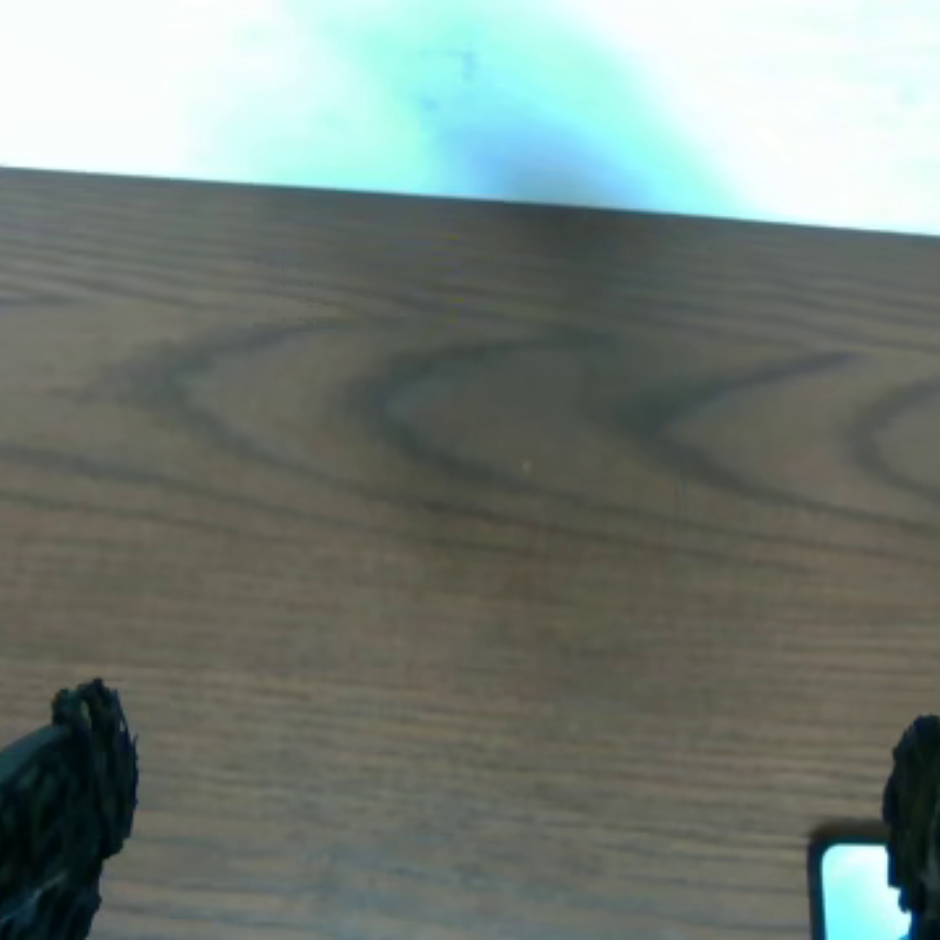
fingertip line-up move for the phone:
0.116 m right; 0.181 m down
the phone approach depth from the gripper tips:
0.118 m
